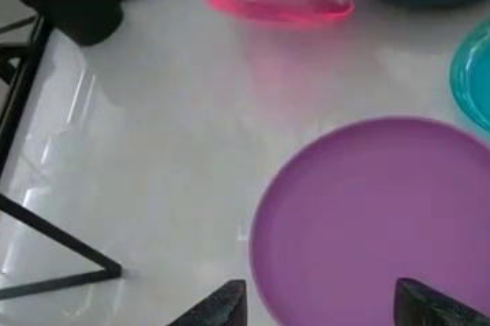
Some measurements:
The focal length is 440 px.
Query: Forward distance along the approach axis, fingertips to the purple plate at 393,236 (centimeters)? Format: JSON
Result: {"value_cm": 21.2}
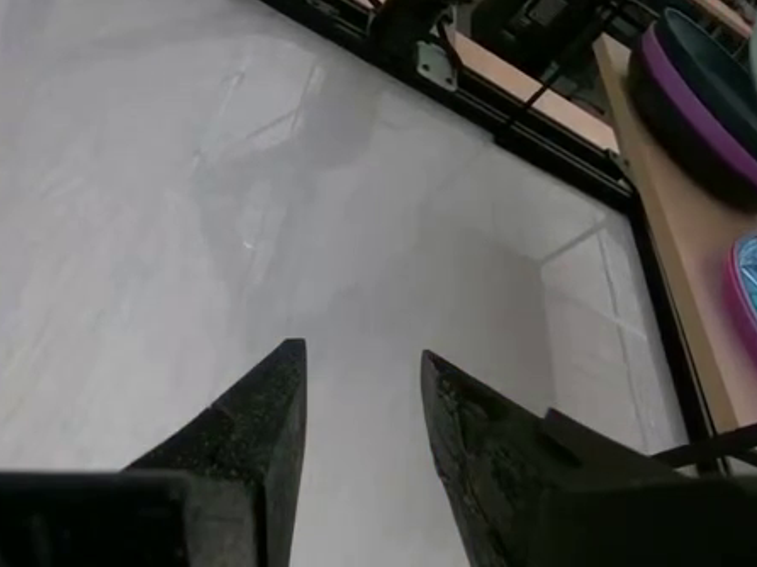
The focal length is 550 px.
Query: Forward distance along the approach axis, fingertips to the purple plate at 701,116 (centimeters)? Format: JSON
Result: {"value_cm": 29.3}
